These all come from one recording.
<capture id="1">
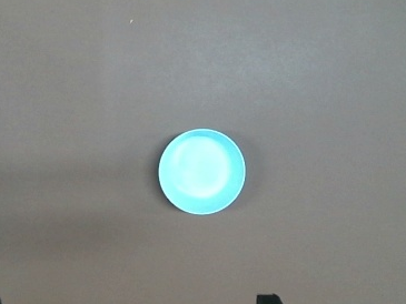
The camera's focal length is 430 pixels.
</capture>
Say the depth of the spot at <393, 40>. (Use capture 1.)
Depth: 64.9cm.

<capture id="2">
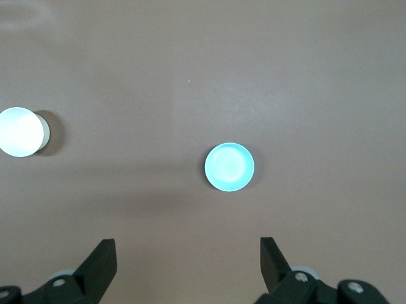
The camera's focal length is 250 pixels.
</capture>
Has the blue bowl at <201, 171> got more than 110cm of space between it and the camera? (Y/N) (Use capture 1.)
N.

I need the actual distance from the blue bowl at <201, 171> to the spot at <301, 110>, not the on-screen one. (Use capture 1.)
17.0cm or so.

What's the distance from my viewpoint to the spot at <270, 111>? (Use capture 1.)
Roughly 64.4cm.

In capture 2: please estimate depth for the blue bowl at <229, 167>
The camera is 63.5cm from the blue bowl at <229, 167>.

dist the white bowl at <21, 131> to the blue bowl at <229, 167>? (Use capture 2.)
About 53.2cm apart.

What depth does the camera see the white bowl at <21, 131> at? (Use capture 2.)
Estimated at 61.0cm.

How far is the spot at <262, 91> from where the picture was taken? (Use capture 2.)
The camera is 62.0cm from the spot at <262, 91>.

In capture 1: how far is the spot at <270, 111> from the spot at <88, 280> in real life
That's roughly 37.5cm.

